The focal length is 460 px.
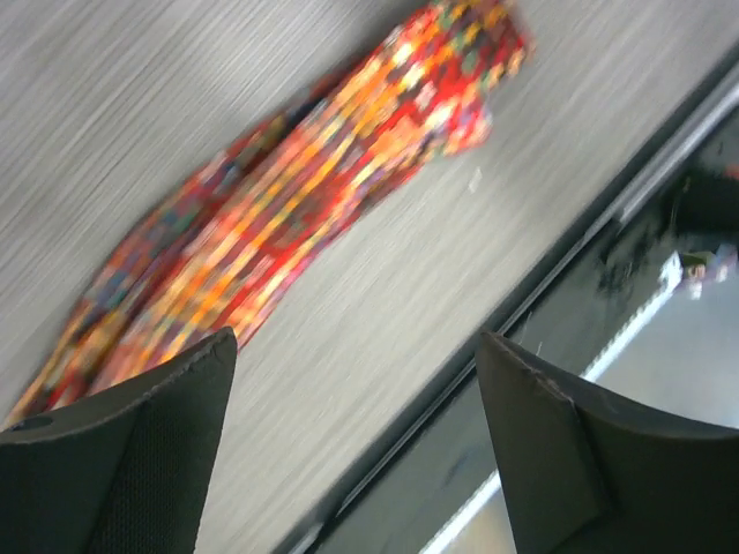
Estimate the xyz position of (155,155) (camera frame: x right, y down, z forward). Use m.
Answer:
(-0.110, -0.064, 0.231)

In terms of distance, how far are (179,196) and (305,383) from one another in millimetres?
150

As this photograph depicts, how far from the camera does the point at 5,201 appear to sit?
21.2 cm

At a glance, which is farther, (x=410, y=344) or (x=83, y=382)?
(x=410, y=344)

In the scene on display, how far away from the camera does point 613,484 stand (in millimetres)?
68

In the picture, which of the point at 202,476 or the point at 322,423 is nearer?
the point at 202,476

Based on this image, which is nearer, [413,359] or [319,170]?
[319,170]

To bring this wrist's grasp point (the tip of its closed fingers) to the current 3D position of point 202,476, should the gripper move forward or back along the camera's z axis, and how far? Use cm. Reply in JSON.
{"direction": "back", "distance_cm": 3.9}

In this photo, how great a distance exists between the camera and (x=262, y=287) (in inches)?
10.26

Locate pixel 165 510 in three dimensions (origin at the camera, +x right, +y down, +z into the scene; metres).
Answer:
(-0.041, 0.046, 0.089)

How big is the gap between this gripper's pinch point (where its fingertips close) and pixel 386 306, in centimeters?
17.2

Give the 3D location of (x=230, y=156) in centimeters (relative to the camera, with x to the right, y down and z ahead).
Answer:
(-7.6, -6.6, 24.3)

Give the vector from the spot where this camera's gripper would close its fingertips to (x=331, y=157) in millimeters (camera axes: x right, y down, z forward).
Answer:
(-18, -85, 97)

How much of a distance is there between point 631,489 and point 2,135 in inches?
10.45

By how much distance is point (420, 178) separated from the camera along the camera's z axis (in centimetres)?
29.6

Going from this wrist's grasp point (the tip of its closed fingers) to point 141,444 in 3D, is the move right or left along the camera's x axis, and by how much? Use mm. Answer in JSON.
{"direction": "left", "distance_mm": 37}

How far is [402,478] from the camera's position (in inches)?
15.24

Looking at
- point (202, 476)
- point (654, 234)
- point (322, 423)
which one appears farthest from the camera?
point (654, 234)

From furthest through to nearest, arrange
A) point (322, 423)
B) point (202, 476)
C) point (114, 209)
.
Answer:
point (322, 423)
point (114, 209)
point (202, 476)

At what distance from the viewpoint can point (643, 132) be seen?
0.363m

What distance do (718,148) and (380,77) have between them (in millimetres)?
340

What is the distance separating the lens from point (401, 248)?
1.013 ft

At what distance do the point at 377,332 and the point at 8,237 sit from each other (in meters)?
0.218

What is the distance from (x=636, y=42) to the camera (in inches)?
12.93

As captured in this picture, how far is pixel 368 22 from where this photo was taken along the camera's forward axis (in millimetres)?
250

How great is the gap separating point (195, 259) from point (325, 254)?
0.081m

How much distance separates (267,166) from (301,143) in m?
0.022
